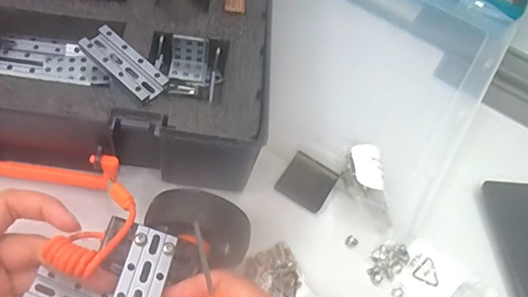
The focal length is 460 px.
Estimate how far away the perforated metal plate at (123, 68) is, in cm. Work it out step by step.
Edges: (83, 37), (155, 98)
Physical size ≈ 6.1 cm
Size in the image = √((155 − 83)² + (98 − 37)²) = 94 px
Depth = focal length × physical size / size in the image = 460 × 6.1 / 94 = 29.9 cm
